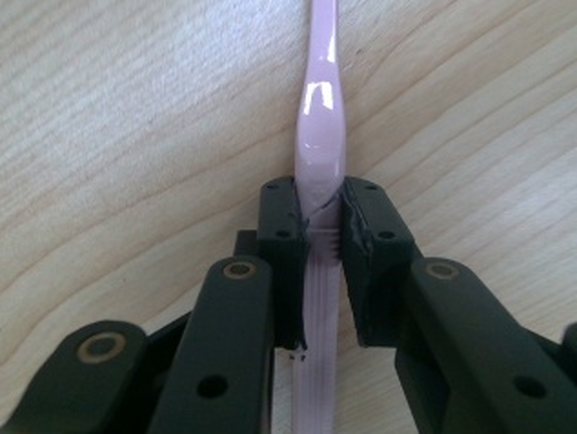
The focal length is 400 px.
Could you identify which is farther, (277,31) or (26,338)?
(26,338)

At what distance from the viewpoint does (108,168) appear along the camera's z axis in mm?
109

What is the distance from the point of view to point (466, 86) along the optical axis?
10.7 centimetres

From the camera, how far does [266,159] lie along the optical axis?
0.110m

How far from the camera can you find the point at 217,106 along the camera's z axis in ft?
0.347

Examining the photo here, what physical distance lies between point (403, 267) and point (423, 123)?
0.050 metres

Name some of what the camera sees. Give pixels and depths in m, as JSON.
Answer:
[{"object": "pink toothbrush", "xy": [321, 135], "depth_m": 0.090}]

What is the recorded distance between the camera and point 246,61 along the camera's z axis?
0.338 ft

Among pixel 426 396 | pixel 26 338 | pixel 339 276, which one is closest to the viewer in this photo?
pixel 426 396

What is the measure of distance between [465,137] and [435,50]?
2.5 centimetres

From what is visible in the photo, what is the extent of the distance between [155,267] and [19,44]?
6.7 cm

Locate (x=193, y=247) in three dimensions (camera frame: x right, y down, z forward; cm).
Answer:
(-2.8, 0.9, 11.6)

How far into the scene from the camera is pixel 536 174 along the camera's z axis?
11.4cm

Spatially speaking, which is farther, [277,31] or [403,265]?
[277,31]

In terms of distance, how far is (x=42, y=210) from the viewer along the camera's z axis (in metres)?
0.112

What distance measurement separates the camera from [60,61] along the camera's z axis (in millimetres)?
101

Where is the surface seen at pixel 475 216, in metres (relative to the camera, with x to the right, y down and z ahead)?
(0.056, 0.000, 0.117)
